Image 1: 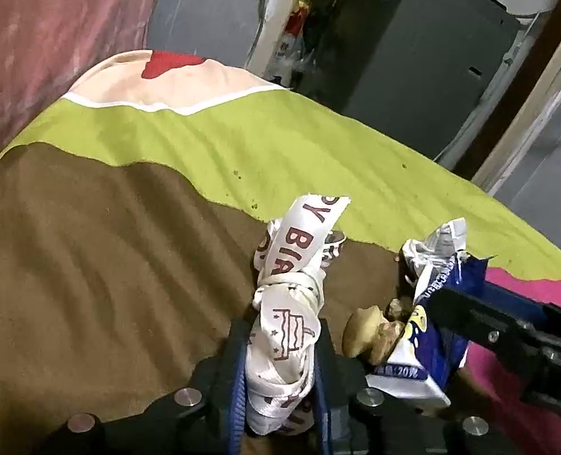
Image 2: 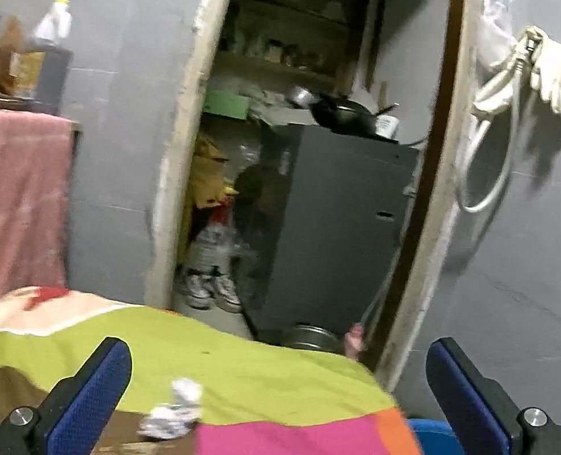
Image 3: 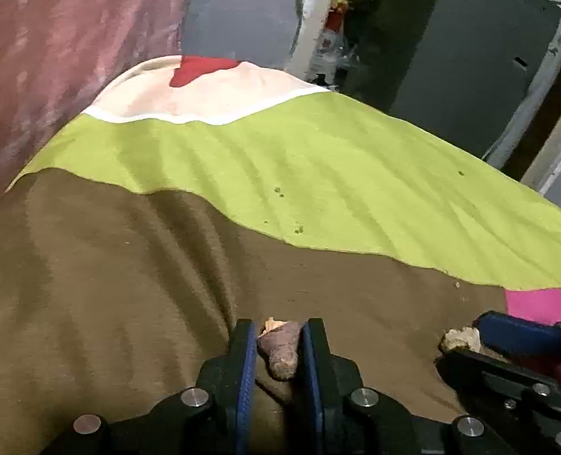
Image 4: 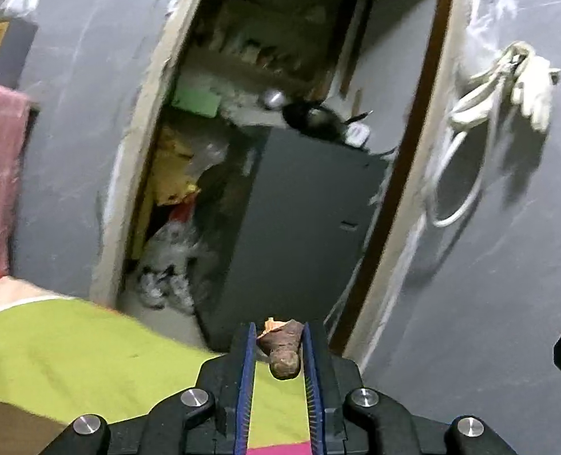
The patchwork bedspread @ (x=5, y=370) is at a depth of 0.213 m.
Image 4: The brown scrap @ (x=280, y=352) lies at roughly 0.109 m from the camera.
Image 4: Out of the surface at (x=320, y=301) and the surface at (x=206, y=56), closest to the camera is the surface at (x=320, y=301).
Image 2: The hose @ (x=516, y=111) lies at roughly 0.690 m from the camera.
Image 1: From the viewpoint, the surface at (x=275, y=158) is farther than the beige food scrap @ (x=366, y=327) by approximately 0.097 m.
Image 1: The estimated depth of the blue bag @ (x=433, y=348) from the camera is 0.132 m.
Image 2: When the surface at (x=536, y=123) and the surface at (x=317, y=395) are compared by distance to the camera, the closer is the surface at (x=317, y=395).
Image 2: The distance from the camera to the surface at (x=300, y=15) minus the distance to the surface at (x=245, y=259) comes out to 0.281 m.
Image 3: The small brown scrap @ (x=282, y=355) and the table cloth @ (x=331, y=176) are 0.120 m apart.
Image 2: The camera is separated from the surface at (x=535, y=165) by 0.707 m.
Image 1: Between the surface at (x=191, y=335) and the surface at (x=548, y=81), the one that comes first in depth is the surface at (x=191, y=335).
